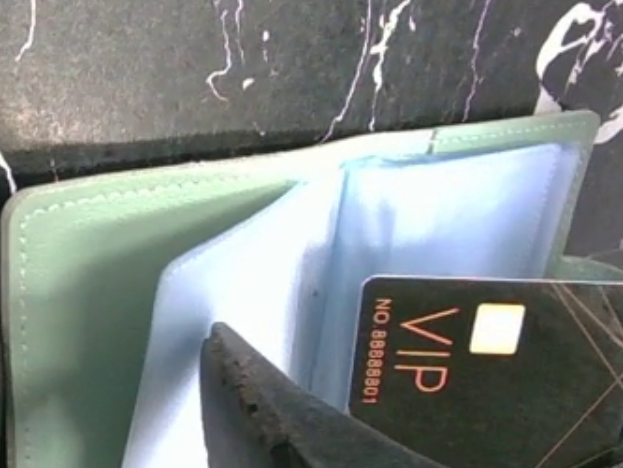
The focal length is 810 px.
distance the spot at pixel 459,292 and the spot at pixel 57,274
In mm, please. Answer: 76mm
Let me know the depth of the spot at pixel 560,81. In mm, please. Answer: 217mm
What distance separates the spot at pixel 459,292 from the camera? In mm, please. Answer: 164mm
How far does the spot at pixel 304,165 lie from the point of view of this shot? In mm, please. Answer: 167mm
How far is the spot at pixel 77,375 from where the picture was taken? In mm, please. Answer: 151mm
